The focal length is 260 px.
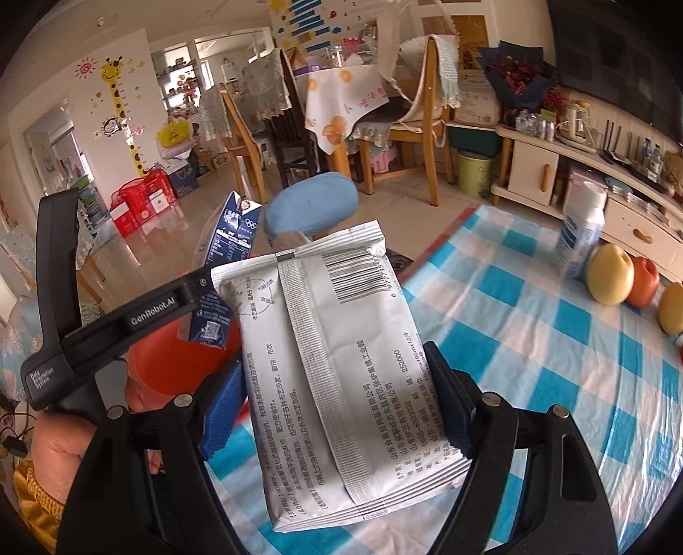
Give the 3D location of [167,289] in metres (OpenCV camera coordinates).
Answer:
(-0.089, 0.006, 0.117)

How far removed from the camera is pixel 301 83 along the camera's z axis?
966mm

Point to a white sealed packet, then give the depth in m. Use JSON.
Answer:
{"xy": [342, 384], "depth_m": 0.088}

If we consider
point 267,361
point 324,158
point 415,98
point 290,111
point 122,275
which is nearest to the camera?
point 267,361

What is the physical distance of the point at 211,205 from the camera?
2029 mm

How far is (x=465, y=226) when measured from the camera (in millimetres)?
373

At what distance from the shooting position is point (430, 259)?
0.326 metres

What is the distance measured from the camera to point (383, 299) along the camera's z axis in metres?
0.107

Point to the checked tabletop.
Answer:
(555,363)

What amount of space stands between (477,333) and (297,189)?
0.478 meters

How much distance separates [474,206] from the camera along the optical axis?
42.3cm

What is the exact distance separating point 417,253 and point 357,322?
1.034 m

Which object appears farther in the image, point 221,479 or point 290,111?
point 290,111

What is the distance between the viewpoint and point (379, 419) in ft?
0.266

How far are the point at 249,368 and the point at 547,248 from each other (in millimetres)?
430

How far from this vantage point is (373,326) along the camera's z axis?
10.0 cm

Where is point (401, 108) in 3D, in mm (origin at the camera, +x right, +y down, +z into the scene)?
(339, -893, 1135)

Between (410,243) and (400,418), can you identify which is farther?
(410,243)

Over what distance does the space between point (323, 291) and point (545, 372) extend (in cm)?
24.4
